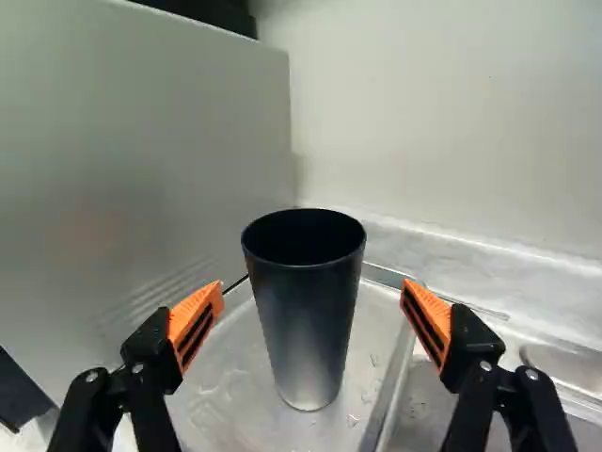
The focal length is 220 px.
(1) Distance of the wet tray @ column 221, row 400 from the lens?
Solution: 21.6 cm
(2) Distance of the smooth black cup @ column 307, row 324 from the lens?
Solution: 14.6 cm
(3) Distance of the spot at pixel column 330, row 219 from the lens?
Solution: 19.1 cm
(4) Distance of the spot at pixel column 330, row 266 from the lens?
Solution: 12.5 cm
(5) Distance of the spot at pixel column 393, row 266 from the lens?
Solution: 38.0 cm
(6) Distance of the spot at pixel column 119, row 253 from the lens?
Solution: 19.1 cm
